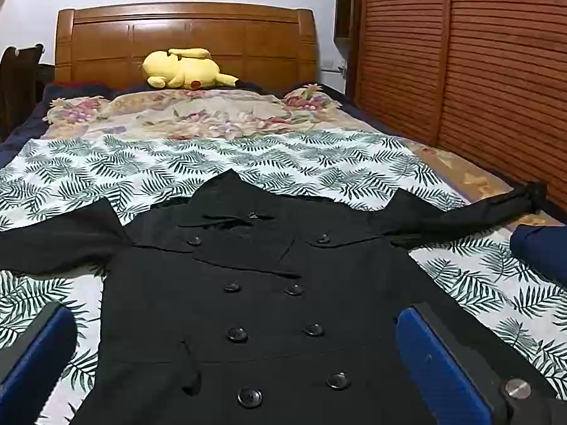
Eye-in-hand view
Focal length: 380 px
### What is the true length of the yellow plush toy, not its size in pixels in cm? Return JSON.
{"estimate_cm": 39.5}

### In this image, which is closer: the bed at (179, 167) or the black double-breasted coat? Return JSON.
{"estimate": "black double-breasted coat"}

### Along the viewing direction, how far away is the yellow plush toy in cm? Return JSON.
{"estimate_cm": 179.6}

